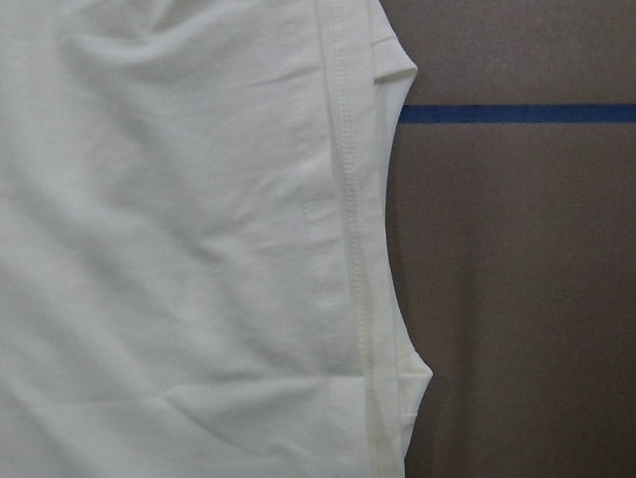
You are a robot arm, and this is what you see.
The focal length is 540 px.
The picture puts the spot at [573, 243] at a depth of 284 millimetres.
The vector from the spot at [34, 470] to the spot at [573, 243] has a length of 317 millimetres.
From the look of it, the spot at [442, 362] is 285 millimetres from the camera.
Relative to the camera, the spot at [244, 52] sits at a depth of 305 millimetres.
